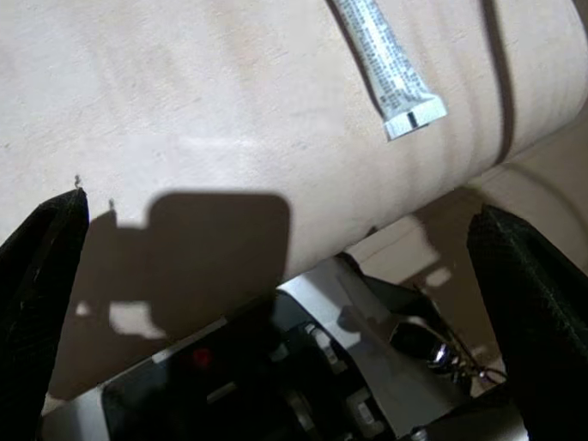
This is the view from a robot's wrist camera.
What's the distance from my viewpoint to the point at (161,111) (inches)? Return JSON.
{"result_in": 6.9}
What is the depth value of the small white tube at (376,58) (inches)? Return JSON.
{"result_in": 7.5}
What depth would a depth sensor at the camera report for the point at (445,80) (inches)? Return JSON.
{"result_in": 7.8}
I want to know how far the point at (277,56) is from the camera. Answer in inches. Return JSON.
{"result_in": 7.3}
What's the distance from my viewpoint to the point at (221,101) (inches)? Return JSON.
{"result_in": 7.1}
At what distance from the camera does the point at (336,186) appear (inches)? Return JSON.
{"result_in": 7.5}
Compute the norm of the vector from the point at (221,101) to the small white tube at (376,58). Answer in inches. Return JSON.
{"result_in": 2.1}
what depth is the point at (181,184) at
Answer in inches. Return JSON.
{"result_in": 7.0}
